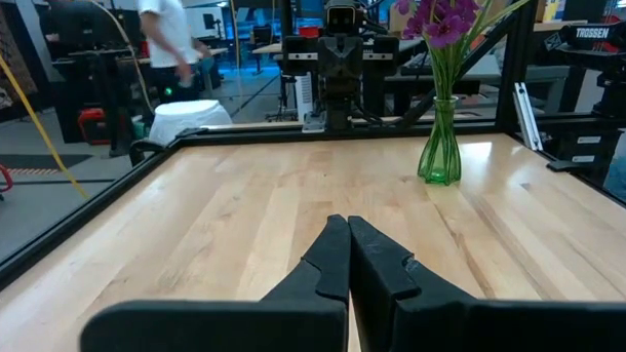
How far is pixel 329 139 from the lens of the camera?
74.8 cm

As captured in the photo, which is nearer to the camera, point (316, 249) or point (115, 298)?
point (316, 249)

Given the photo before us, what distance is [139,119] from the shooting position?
3.748m

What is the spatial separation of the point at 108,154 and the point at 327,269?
4.053 metres

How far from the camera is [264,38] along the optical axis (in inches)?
186.17

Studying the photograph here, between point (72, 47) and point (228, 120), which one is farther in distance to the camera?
point (72, 47)

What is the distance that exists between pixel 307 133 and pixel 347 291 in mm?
693

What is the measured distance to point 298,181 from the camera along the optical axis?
55.9 cm

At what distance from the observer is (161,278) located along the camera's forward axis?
0.355 m

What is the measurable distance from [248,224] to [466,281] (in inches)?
10.60

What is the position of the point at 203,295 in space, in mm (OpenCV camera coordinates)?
(-108, 118, 328)

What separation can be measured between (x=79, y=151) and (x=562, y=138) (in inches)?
166.21

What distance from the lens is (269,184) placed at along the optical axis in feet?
1.830

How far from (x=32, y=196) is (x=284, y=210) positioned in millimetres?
3073

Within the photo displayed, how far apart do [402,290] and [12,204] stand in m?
3.362

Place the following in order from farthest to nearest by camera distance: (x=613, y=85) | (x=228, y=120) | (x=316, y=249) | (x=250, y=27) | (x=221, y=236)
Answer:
(x=250, y=27) > (x=228, y=120) > (x=613, y=85) > (x=221, y=236) > (x=316, y=249)

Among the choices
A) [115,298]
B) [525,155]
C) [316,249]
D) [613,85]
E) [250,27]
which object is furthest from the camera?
[250,27]

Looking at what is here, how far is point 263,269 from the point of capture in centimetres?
35.8

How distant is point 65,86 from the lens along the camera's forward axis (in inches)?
144.79

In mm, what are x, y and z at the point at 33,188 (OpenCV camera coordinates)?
(-2338, 103, 2772)

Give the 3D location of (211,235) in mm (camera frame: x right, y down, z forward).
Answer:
(-129, 76, 424)

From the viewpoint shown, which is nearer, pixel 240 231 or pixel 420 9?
pixel 420 9

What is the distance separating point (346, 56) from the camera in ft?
1.643
